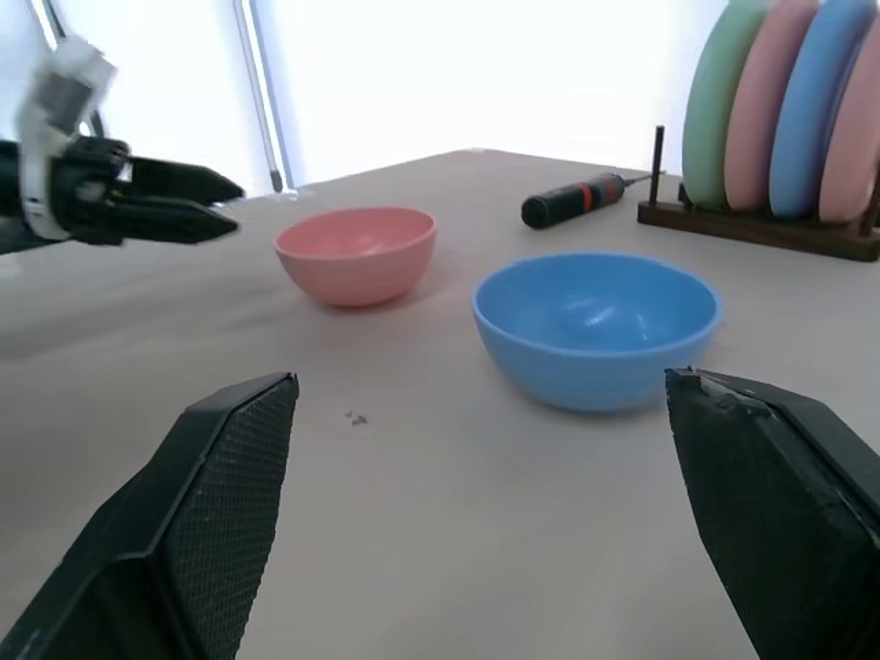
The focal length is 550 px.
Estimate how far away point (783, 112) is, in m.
0.408
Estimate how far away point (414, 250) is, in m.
0.395
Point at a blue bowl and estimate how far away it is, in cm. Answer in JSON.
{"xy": [597, 326], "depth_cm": 34.1}
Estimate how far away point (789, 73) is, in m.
0.422
